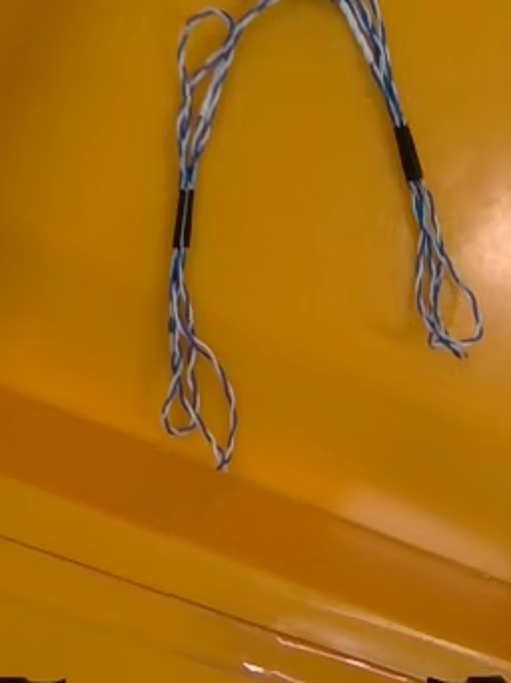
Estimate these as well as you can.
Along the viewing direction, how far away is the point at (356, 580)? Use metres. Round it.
About 0.24m from the camera.
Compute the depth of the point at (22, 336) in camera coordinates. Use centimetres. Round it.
Approximately 26cm.
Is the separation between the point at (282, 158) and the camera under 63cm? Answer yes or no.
Yes
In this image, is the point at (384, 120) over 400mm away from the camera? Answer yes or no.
No
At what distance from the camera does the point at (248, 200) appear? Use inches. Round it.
The camera is 10in from the point at (248, 200).
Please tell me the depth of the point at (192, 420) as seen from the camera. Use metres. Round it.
Roughly 0.27m from the viewpoint.
